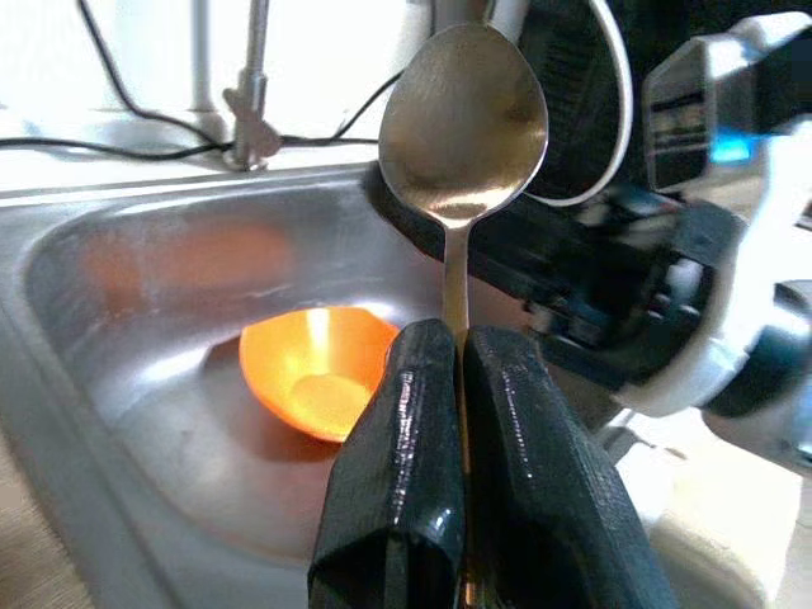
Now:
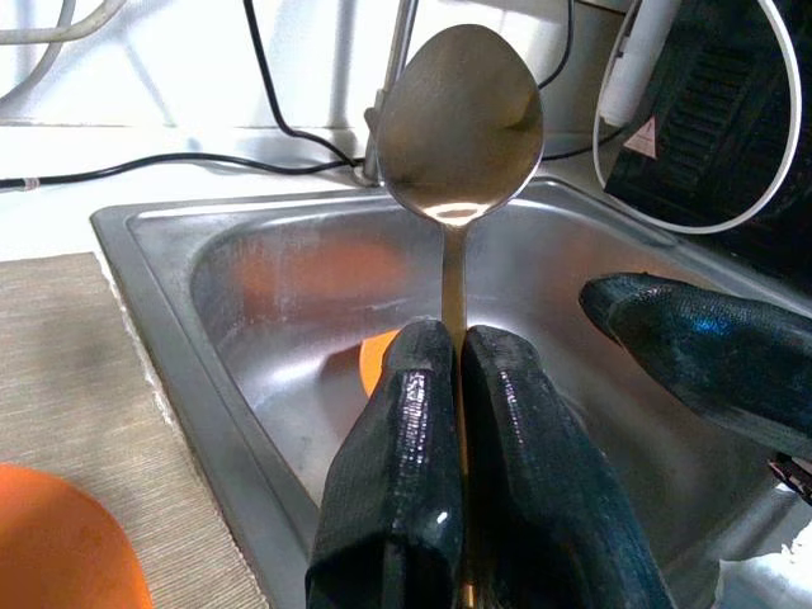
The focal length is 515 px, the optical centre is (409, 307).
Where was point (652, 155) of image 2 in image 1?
hidden
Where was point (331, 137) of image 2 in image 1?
[196, 121]
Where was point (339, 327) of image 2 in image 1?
[219, 317]
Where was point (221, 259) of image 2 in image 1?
[68, 251]
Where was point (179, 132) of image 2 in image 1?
[11, 115]
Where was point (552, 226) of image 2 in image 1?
hidden
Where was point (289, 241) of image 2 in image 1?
[152, 229]
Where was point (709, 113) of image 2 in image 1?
[564, 93]
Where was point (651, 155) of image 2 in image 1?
hidden
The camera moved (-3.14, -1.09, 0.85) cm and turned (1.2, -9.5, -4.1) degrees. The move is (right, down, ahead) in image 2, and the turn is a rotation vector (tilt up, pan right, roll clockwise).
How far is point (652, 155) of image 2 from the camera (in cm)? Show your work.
Match in image 1: hidden, so can't triangulate
Depth by eye ~ 60.7 cm
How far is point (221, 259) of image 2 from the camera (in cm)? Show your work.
Match in image 1: (68, 251)
Lens distortion: small
With the camera's turn undone = (68, 251) rotated by (-1.2, 9.5, 4.1) degrees = (184, 247)
Parallax in x = 184 - 221 = -37 px
Pixels from centre = 184 - 409 = -225 px
Depth = (focal length * move right - pixels from centre * move ahead) / parallax = (515 * (-3.14) - (-225) * 0.85) / (-37) = (-1617.1 - (-191.25)) / (-37) = -1425.85 / (-37) = 38.5 cm
